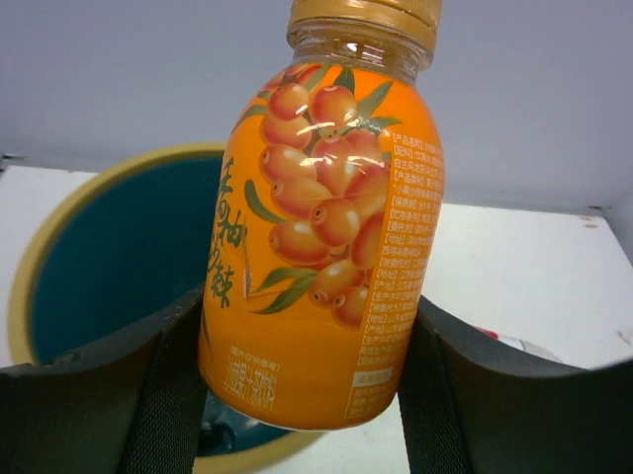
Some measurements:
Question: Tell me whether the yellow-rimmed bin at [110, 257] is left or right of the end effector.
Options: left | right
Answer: left

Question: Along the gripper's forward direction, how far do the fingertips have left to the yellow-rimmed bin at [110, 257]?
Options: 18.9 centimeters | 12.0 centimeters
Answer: 12.0 centimeters

